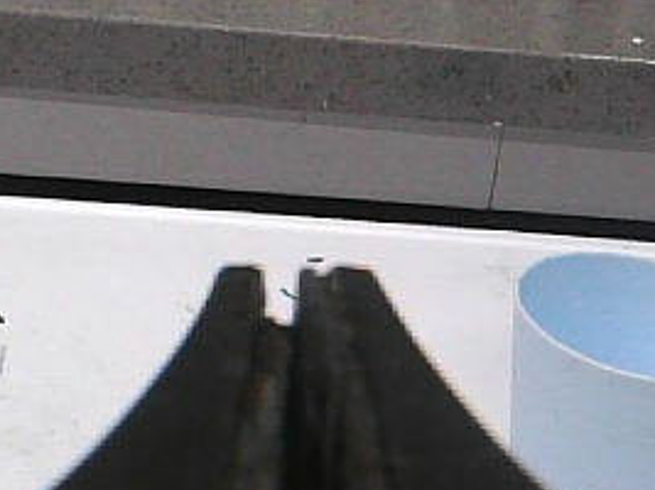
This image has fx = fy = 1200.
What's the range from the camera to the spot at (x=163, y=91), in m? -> 0.574 metres
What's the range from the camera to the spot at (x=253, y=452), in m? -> 0.091 metres
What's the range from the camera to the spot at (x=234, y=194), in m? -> 0.608 metres
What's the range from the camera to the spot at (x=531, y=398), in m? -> 0.387 metres
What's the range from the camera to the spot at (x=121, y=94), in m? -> 0.574 metres
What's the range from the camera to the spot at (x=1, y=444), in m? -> 0.428 metres
